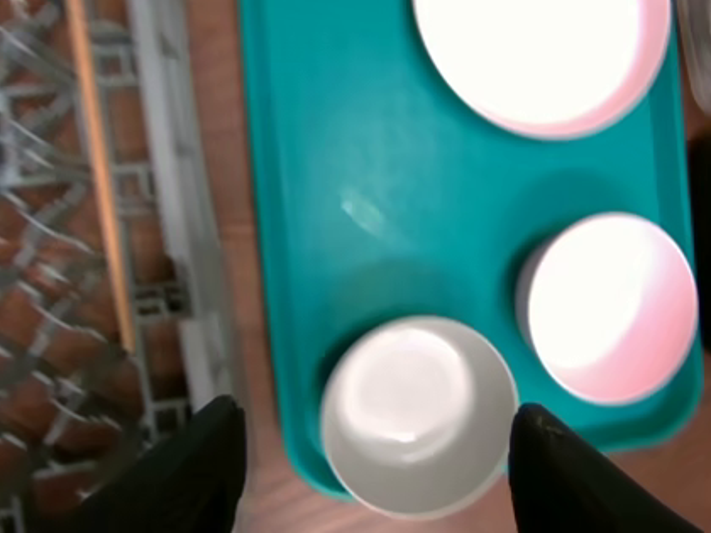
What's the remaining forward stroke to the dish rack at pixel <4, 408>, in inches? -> 6.5 in ahead.
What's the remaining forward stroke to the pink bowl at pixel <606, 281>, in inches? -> 10.3 in ahead.
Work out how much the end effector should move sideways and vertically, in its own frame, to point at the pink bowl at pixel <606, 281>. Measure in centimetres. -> Go 15.9 cm right and 13.1 cm down.
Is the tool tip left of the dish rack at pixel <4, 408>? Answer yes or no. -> No.
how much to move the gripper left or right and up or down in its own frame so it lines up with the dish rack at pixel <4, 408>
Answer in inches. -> Move 8.6 in left and 6.3 in down.
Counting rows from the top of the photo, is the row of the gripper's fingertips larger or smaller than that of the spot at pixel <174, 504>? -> The row number is smaller for the gripper's fingertips.
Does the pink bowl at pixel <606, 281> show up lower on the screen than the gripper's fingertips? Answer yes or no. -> No.
